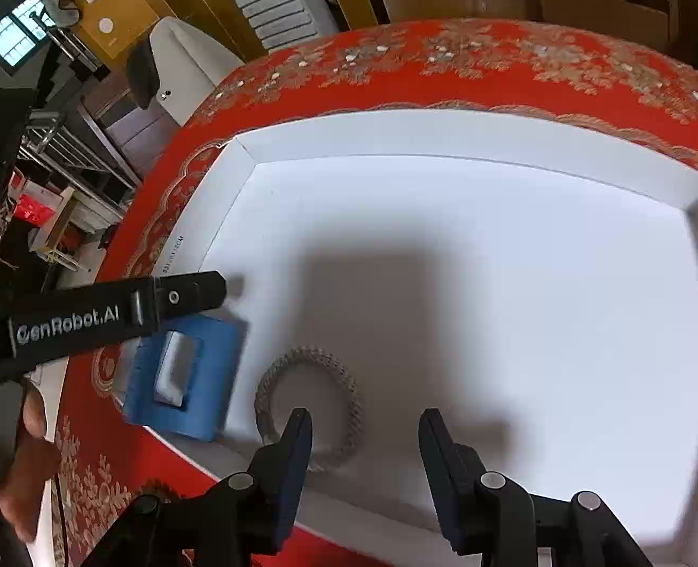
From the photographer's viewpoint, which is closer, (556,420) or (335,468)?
(556,420)

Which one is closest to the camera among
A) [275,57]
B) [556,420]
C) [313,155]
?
[556,420]

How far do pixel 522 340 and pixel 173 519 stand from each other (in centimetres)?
14.4

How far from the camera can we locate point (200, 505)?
0.217 feet

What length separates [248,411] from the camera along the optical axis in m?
0.154

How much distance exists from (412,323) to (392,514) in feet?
0.280

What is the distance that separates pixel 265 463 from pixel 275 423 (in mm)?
66

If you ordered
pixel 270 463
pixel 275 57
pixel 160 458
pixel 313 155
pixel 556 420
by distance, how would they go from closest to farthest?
pixel 270 463 → pixel 556 420 → pixel 160 458 → pixel 313 155 → pixel 275 57

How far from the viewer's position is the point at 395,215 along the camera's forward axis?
17.9 centimetres

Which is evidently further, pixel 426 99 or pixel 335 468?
pixel 426 99

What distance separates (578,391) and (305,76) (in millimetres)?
383

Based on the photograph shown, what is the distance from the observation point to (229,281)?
199 millimetres

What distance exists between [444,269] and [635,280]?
10.3 cm

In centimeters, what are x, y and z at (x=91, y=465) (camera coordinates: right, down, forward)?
(-22.5, 14.2, 18.4)

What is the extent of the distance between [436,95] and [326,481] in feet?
0.894

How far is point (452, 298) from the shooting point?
0.146 meters

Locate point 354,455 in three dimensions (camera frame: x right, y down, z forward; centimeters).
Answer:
(0.2, 7.3, 12.7)

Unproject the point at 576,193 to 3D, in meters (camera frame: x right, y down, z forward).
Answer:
(0.126, -0.057, 0.150)

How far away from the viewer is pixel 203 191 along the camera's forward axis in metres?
0.214

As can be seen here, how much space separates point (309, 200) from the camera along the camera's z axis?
20.7 centimetres

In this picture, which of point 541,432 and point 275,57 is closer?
point 541,432

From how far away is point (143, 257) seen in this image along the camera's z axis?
26.4 cm

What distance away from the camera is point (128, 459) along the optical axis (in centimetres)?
17.2
